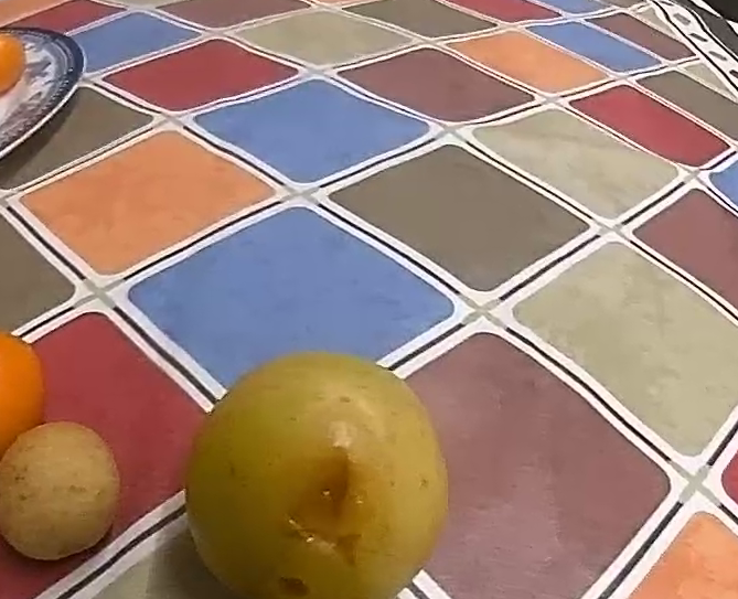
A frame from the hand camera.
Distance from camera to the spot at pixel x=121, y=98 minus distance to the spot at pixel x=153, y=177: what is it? Measured from the camera, the spot at pixel x=121, y=98 sits behind the spot at pixel x=153, y=177 by 4.7 cm.
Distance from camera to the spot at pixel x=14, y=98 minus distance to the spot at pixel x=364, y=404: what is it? Measured from the camera, the spot at pixel x=14, y=98 sits behind the spot at pixel x=364, y=404 by 16.3 cm.
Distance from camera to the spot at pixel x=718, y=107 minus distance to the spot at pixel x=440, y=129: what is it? Measured from the camera, the spot at pixel x=718, y=107 sits behind the spot at pixel x=440, y=129 by 8.5 cm.
